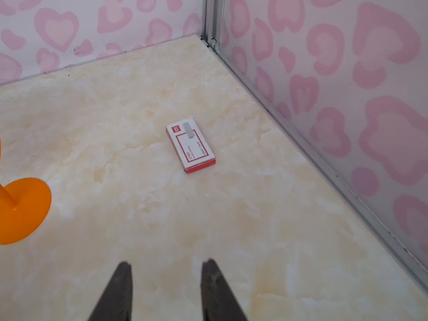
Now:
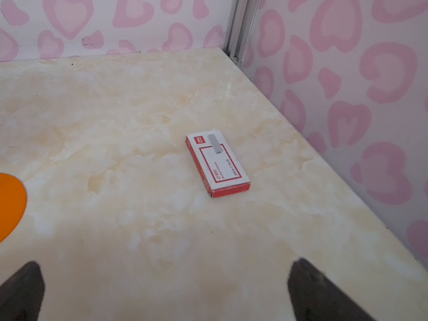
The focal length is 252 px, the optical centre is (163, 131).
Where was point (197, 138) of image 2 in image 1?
[174, 128]
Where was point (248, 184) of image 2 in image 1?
[213, 160]
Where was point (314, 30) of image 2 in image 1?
[271, 13]
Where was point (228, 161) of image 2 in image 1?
[199, 143]
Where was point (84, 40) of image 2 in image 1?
[75, 50]
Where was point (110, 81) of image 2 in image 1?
[102, 85]
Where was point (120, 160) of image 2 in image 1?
[116, 154]
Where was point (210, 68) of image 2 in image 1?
[188, 58]
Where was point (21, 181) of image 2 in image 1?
[44, 181]
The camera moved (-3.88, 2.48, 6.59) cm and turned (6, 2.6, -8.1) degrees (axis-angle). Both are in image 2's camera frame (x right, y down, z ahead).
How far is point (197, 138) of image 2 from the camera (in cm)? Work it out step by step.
Match in image 1: (174, 128)
Lens distortion: small
Corrected for the turn = (174, 128) rotated by (-6, -2.6, 8.1) degrees = (161, 155)
Disparity in x = 161 - 197 = -36 px
Pixels from centre = 161 - 163 = -2 px
Depth = (focal length * move right - pixels from centre * move ahead) / disparity = (252 * (-3.88) - (-2) * 6.59) / (-36) = (-977.76 - (-13.18)) / (-36) = -964.58 / (-36) = 26.8 cm
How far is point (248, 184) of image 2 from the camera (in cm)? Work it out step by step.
Match in image 1: (213, 160)
Lens distortion: small
Corrected for the turn = (213, 160) rotated by (-6, -2.6, 8.1) degrees = (196, 193)
Disparity in x = 196 - 248 = -52 px
Pixels from centre = 196 - 163 = 33 px
Depth = (focal length * move right - pixels from centre * move ahead) / disparity = (252 * (-3.88) - 33 * 6.59) / (-52) = (-977.76 - 217.47) / (-52) = -1195.23 / (-52) = 23.0 cm
